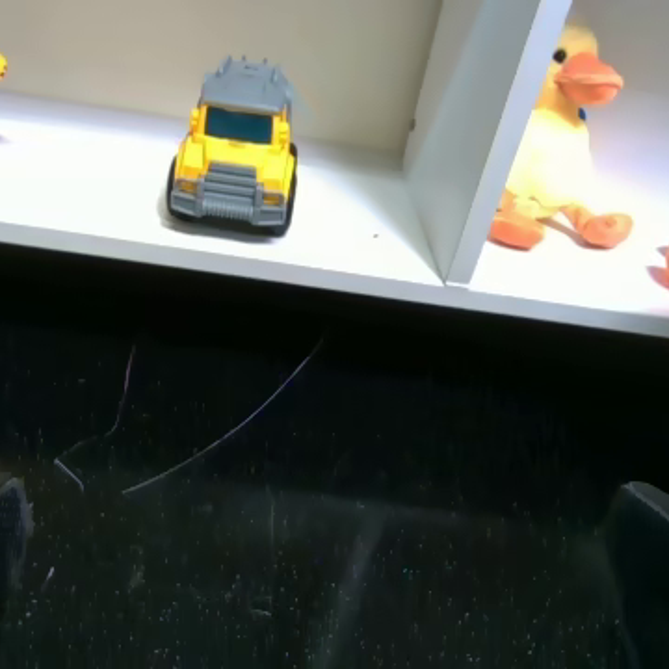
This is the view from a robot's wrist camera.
- What width must the gripper clear to close on the truck at (233,168)?
(1) 10.6 cm
(2) 2.6 cm
(3) 5.3 cm
- (3)
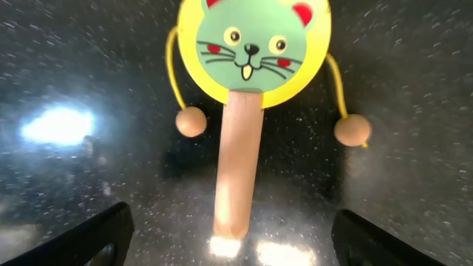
- What width must the gripper clear to close on the tan handle at (242,117), in cm?
- 1.3 cm
